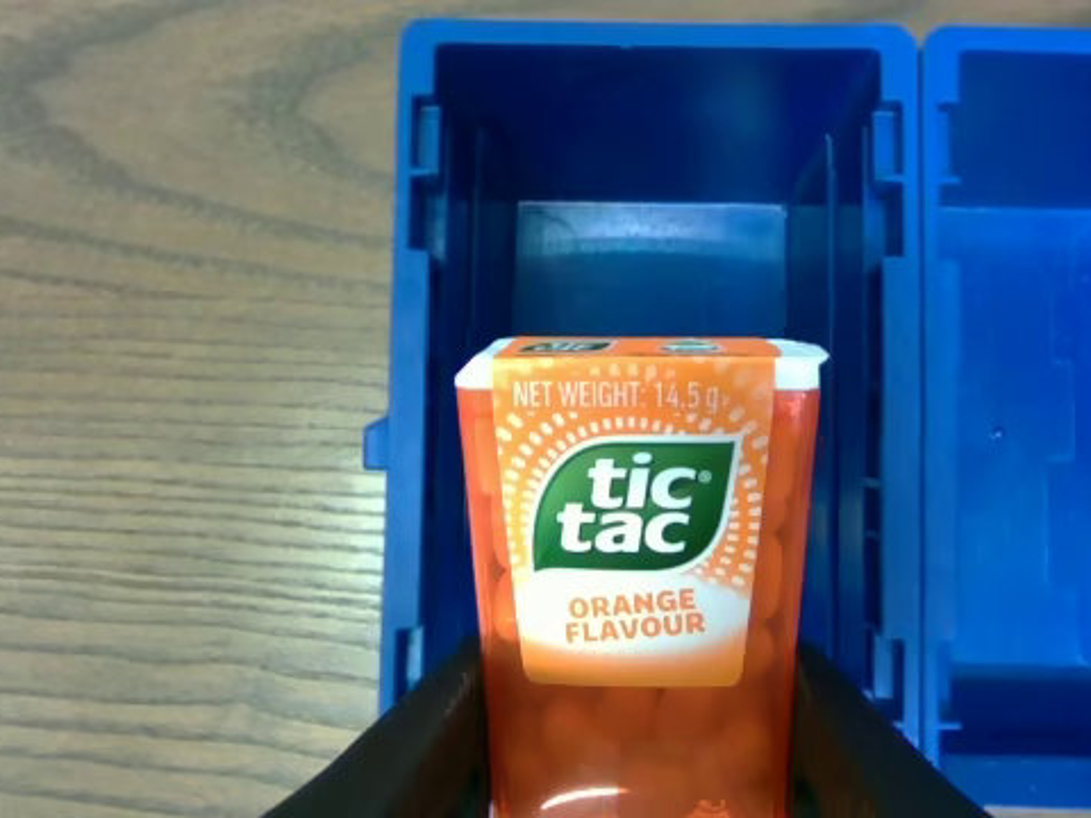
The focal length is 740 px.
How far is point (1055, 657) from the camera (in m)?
0.206
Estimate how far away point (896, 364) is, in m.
0.132
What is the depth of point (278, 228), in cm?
22.2
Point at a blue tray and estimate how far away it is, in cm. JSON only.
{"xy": [1085, 605], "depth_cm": 20.7}
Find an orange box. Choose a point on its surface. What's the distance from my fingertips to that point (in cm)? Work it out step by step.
Where the fingertips would meet: pixel (624, 683), depth ≈ 9.6 cm
Orange box: pixel (635, 435), depth ≈ 7.7 cm
Ahead = object depth - fingertip depth = 7.7 - 9.6 = -1.9 cm
Right of the fingertips ≈ 0.1 cm
Down from the fingertips ≈ -3.3 cm
Straight-line distance = √(ahead² + right² + down²) = √((-1.9)² + 0.1² + (-3.3)²) = 3.8 cm
